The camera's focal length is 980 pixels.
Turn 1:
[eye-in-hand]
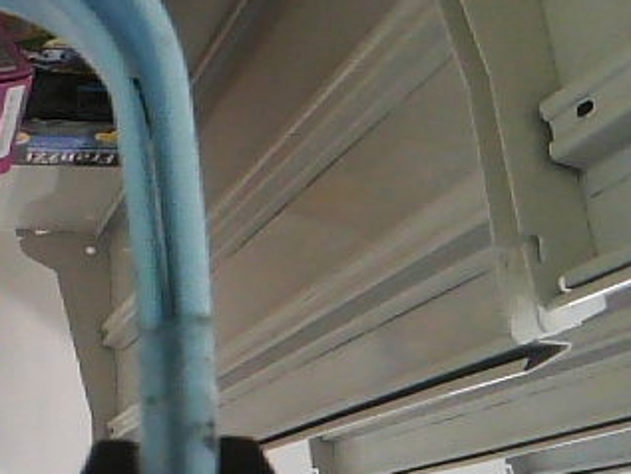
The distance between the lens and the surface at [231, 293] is 863 mm.
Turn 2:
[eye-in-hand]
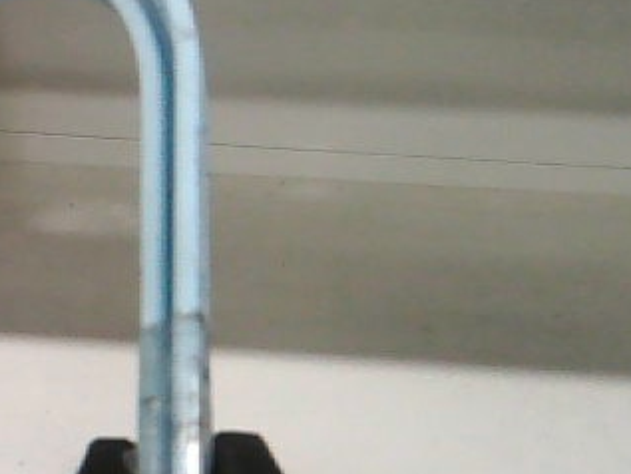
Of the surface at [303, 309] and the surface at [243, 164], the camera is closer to the surface at [303, 309].
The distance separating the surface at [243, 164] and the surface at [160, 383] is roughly 518 mm.
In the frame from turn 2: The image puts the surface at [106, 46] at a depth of 560 mm.
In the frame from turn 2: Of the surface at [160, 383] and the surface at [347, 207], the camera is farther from the surface at [347, 207].
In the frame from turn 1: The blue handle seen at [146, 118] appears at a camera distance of 104 mm.
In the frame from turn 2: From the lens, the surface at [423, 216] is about 594 mm away.
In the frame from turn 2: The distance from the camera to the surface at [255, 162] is 620 mm.
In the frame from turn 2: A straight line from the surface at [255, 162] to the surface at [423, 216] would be 109 mm long.
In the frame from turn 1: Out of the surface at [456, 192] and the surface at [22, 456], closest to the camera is the surface at [456, 192].
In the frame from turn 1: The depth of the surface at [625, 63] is 391 mm.
